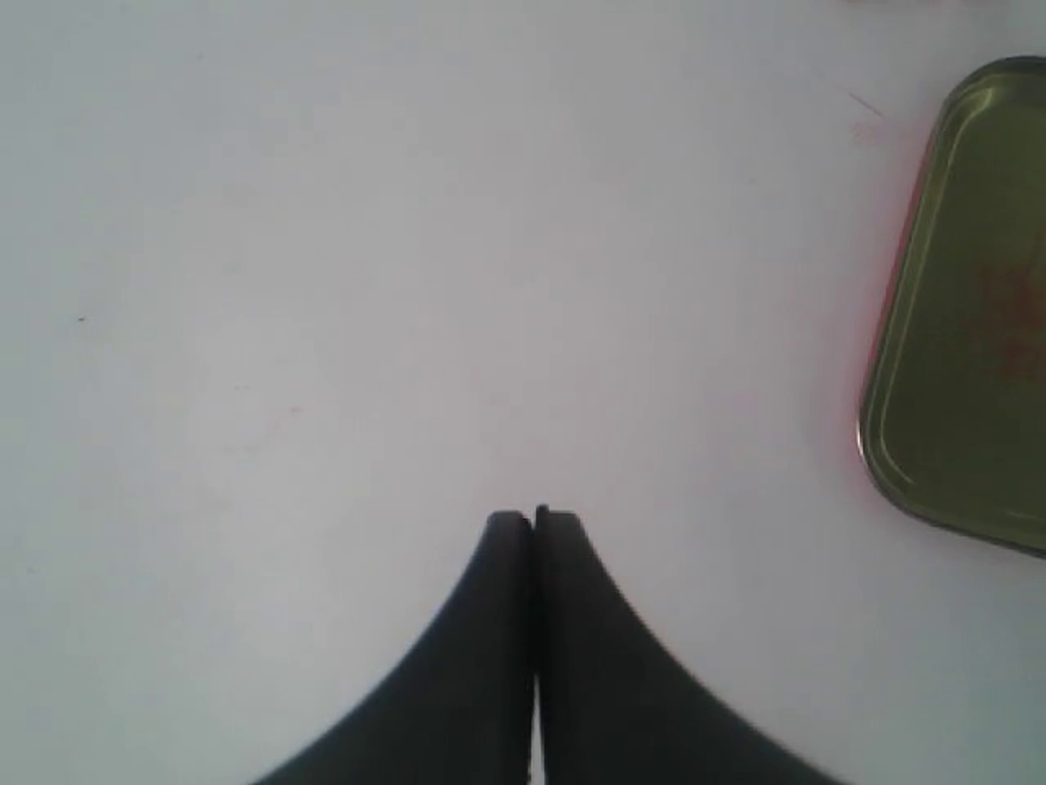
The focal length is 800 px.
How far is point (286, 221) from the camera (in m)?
0.245
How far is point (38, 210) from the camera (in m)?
0.247
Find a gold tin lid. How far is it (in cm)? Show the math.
Position in the image: (953, 409)
Opposite edges: (952, 95), (952, 527)
Size in pixels = 527 - 95 = 432 px
Actual size ~ 12.6 cm
Distance = focal length * actual size / size in pixels = 800 * 12.6 / 432 = 23.3 cm
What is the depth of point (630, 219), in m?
0.244
